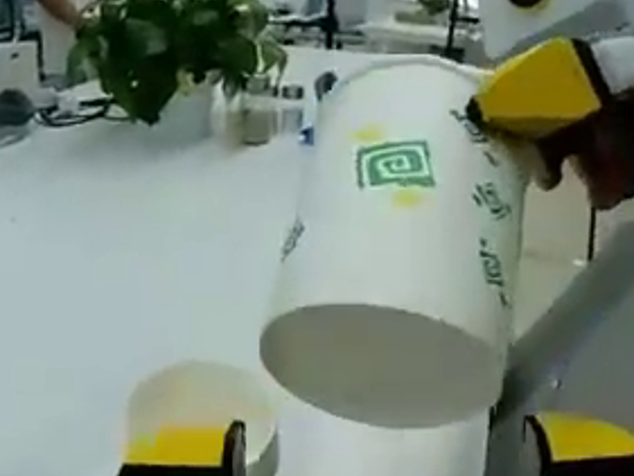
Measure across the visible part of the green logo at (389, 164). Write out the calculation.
True span ≈ 1.7 cm
Endpoints: (357, 165), (429, 163)
Apparent span = √((429 − 357)² + (165 − 163)²) = 72 px
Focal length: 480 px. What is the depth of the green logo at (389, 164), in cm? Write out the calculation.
Distance = focal length × true span ÷ apparent span = 480 × 1.7 ÷ 72 = 11.3 cm
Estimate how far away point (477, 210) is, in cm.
10.8
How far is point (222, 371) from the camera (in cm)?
21.8
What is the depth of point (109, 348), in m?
0.35
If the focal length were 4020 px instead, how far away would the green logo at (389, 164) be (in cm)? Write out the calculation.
Distance = focal length × true span ÷ apparent span = 4020 × 1.7 ÷ 72 = 94.9 cm
